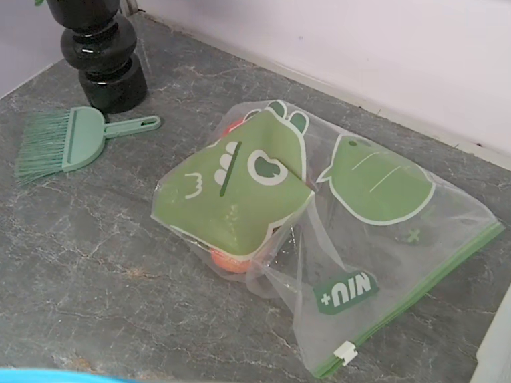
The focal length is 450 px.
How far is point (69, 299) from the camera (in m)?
0.481
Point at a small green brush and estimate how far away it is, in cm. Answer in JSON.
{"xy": [66, 136], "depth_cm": 63.9}
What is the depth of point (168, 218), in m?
0.448
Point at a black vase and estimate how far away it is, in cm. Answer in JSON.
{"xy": [97, 41], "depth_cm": 60.4}
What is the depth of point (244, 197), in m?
0.442
